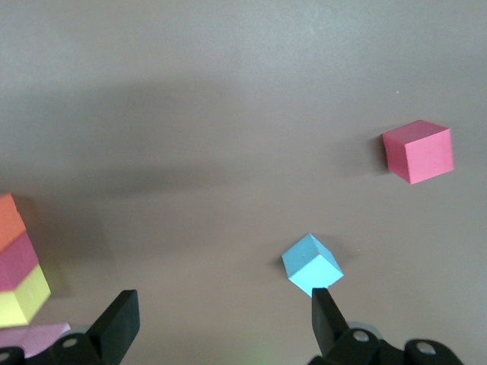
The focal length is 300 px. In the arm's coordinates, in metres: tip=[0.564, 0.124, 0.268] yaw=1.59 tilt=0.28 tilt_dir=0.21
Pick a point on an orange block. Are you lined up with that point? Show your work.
Orange block: pixel (12, 227)
Where the gripper would land: (225, 153)
Error right in the image ≈ -0.302 m
Error up in the image ≈ -0.092 m
Image right, in the arm's axes = (cos(yaw), sin(yaw)) = (cos(1.59), sin(1.59)) = (-0.019, 1.000)
Image up, in the arm's axes = (-sin(yaw), cos(yaw)) = (-1.000, -0.019)
Move = error right × image right + error up × image up = -0.302 × (-0.019, 1.000) + (-0.092) × (-1.000, -0.019) = (0.098, -0.300) m
Target = tip + move = (0.564, 0.124) + (0.098, -0.300) = (0.662, -0.176) m
Length of the move = √(0.098² + (-0.300)²) = 0.316 m
Lined up (within 0.02 m)? 0.316 ≥ 0.02, so no
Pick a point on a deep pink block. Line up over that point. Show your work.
Deep pink block: pixel (19, 260)
Where the gripper would land: (225, 153)
Error right in the image ≈ -0.299 m
Error up in the image ≈ -0.139 m
Image right, in the arm's axes = (cos(yaw), sin(yaw)) = (cos(1.59), sin(1.59)) = (-0.019, 1.000)
Image up, in the arm's axes = (-sin(yaw), cos(yaw)) = (-1.000, -0.019)
Move = error right × image right + error up × image up = -0.299 × (-0.019, 1.000) + (-0.139) × (-1.000, -0.019) = (0.145, -0.296) m
Target = tip + move = (0.564, 0.124) + (0.145, -0.296) = (0.709, -0.172) m
Length of the move = √(0.145² + (-0.296)²) = 0.330 m
Lined up before the move (within 0.02 m)? 0.330 ≥ 0.02, so no
